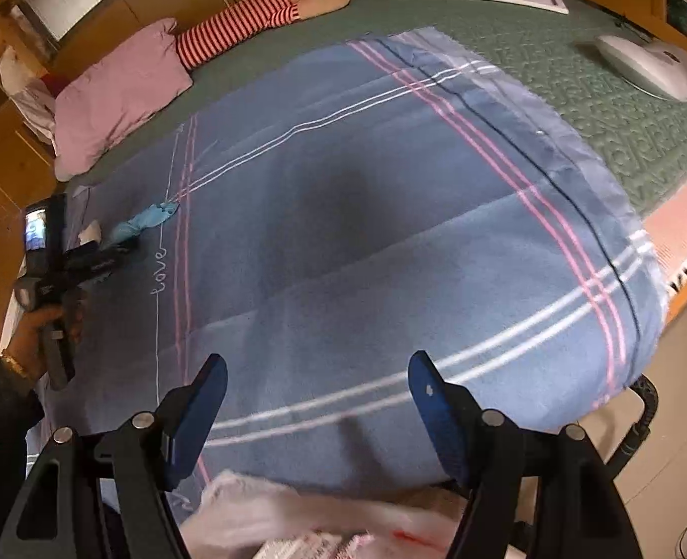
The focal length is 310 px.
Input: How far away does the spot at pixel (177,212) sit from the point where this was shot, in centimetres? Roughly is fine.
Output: 35 cm
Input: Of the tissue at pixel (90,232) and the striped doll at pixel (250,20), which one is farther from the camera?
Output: the striped doll
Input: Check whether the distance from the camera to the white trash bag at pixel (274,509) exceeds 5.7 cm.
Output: yes
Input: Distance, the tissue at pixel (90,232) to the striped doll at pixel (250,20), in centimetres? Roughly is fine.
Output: 81 cm
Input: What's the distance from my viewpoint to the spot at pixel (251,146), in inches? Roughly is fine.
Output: 15 in
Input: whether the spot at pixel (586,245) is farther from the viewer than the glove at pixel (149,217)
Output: no
